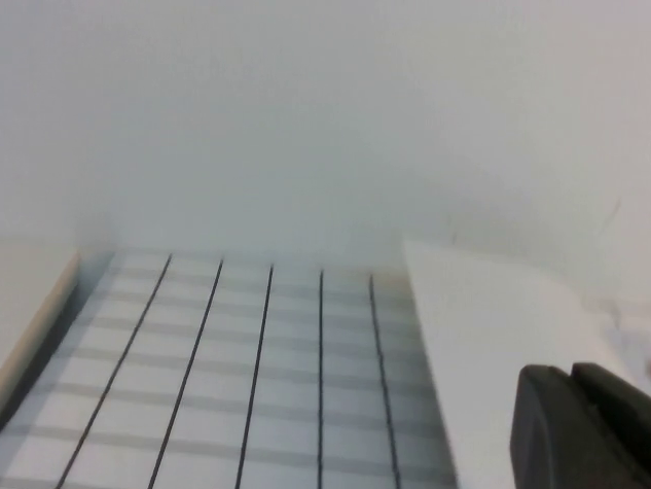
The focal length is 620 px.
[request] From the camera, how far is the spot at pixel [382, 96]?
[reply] 22.0 in
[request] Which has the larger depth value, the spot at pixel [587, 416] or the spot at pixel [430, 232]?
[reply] The spot at pixel [430, 232]
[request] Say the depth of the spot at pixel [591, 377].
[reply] 4.1 in
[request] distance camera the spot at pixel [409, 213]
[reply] 24.3 in
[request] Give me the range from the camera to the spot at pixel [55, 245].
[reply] 23.9 in
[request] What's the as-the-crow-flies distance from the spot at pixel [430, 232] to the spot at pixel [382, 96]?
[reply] 5.8 in
